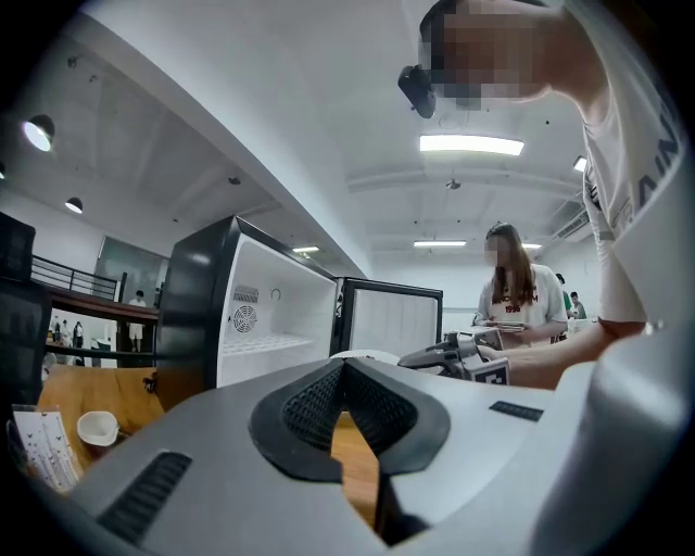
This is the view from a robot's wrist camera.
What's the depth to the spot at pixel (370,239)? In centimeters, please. 459.0 centimeters
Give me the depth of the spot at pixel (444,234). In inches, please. 157.0 inches
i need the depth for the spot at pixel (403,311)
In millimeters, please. 578 millimeters
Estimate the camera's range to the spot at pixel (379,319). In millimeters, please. 556 millimeters
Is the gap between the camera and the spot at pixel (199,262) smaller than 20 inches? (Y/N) Y
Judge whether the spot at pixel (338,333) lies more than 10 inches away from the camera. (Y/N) Y
